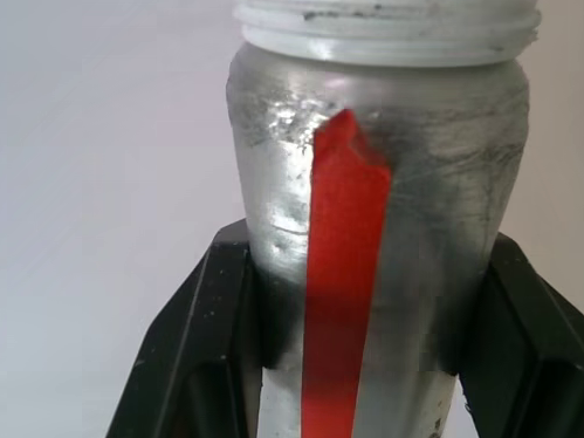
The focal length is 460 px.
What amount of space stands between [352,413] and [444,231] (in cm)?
3.7

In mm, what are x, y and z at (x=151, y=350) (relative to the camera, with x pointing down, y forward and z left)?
(18, 63, 19)

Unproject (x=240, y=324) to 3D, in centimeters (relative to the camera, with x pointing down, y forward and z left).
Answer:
(1.5, 6.4, 0.7)

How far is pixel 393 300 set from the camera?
0.064 m

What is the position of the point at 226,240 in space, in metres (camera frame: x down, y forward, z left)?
(0.004, 0.079, 0.011)

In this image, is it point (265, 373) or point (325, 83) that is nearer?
point (325, 83)

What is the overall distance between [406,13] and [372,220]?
0.080 feet

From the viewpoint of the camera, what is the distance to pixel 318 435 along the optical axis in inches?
3.19

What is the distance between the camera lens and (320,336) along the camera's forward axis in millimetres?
68

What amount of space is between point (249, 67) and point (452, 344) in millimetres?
53

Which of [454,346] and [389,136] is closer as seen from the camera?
[389,136]

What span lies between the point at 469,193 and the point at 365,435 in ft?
0.158

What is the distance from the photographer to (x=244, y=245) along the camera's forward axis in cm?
7.7

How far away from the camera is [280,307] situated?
0.237 ft

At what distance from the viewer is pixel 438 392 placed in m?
0.082

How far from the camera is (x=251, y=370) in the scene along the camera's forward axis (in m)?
0.071

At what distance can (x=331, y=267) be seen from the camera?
0.061 meters

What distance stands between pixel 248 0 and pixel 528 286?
0.187ft

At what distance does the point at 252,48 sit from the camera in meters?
0.062
